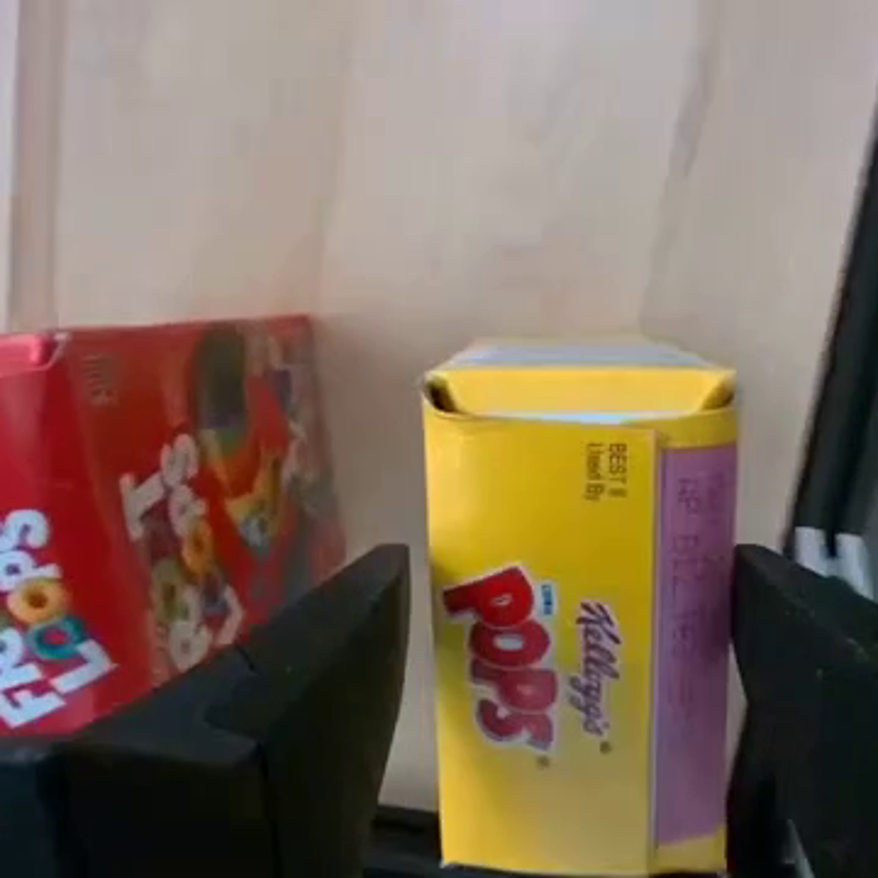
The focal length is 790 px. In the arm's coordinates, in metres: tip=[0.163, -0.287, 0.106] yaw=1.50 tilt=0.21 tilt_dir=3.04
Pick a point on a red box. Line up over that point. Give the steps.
Red box: pixel (42, 528)
Going straight down, the gripper lands at: (580, 583)
Gap right in the picture ≈ -0.072 m
Gap up in the picture ≈ 0.009 m
Picture right, in the arm's axes = (cos(yaw), sin(yaw)) = (cos(1.50), sin(1.50)) = (0.071, 0.997)
Picture up, in the arm's axes = (-sin(yaw), cos(yaw)) = (-0.997, 0.071)
Move = gap right · picture right + gap up · picture up = -0.072 · (0.071, 0.997) + 0.009 · (-0.997, 0.071) = (-0.014, -0.071) m
Goal = tip + move = (0.163, -0.287) + (-0.014, -0.071) = (0.149, -0.358) m
Distance to move = √((-0.014)² + (-0.071)²) = 0.072 m
Lined up before the move (within 0.02 m)? 0.072 ≥ 0.02, so no
